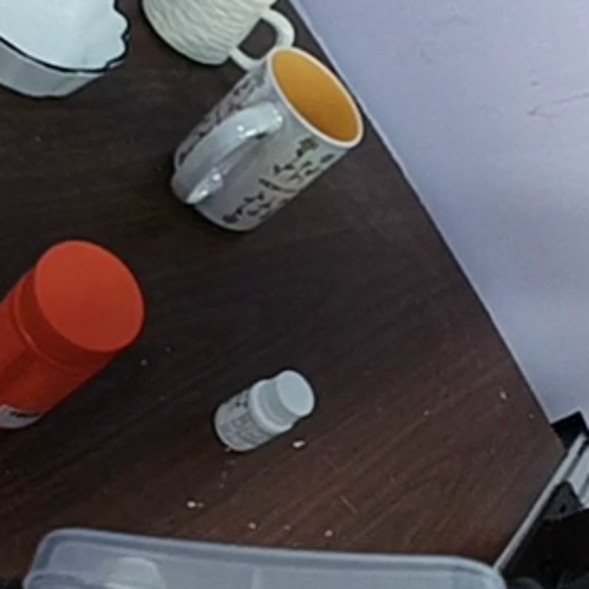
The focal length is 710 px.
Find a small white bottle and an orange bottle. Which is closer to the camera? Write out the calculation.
Small white bottle: pixel (265, 409), depth ≈ 40.7 cm
Orange bottle: pixel (73, 310), depth ≈ 28.0 cm
Comparison: 28.0 < 40.7
Closer: orange bottle
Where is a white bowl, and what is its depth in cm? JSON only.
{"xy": [34, 22], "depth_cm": 50.6}
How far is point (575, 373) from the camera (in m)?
0.764
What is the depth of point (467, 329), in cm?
70.5
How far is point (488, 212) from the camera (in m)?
0.802
